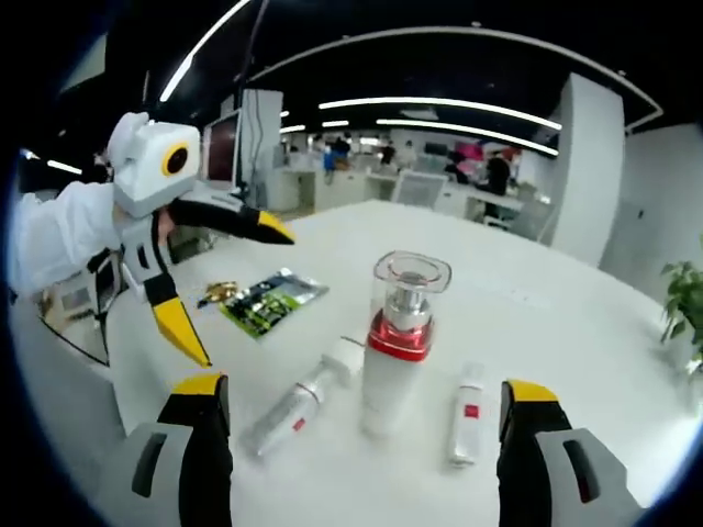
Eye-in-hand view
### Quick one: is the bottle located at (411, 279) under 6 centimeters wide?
yes

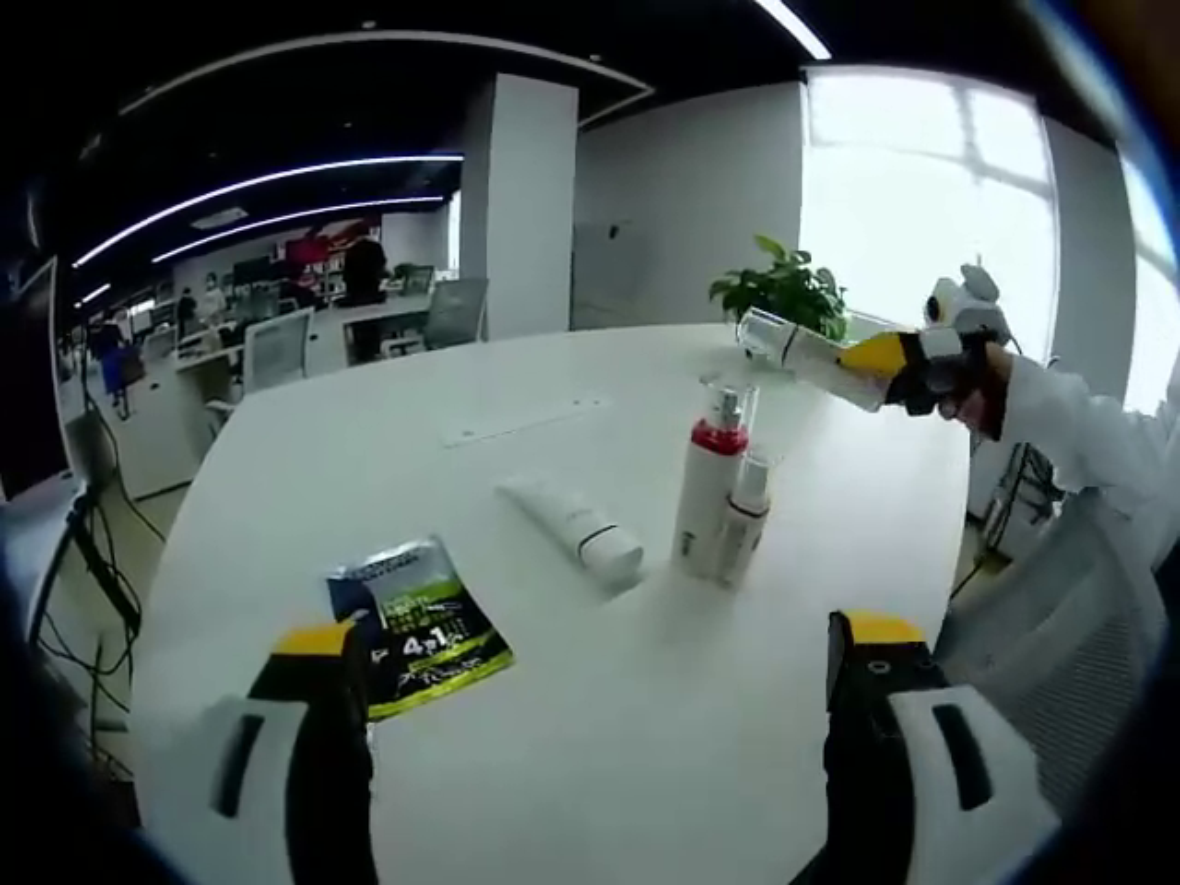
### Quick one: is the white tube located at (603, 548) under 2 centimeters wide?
no

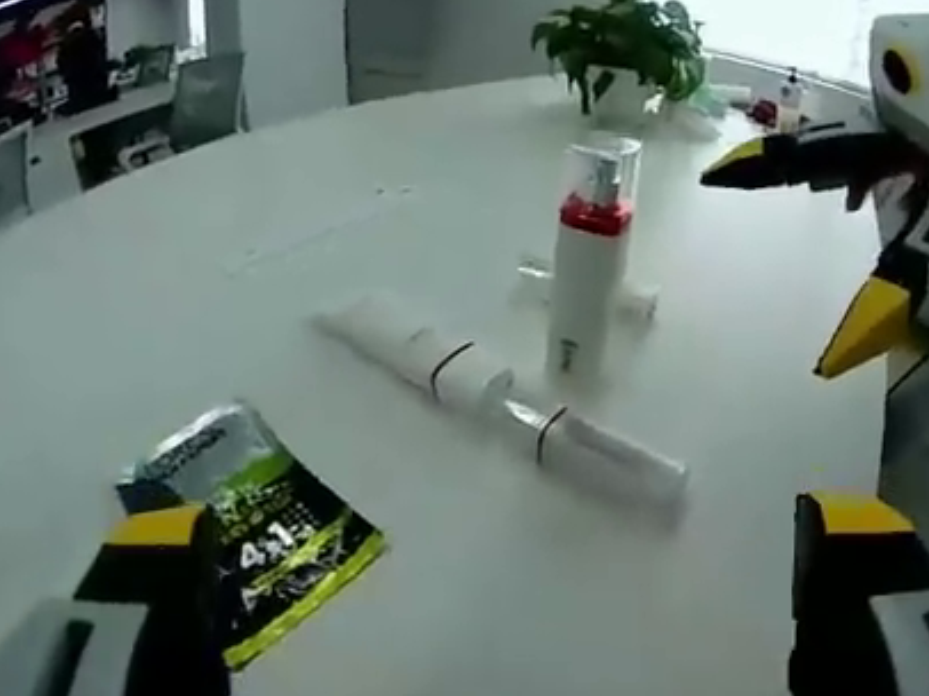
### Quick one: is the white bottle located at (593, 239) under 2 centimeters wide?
no

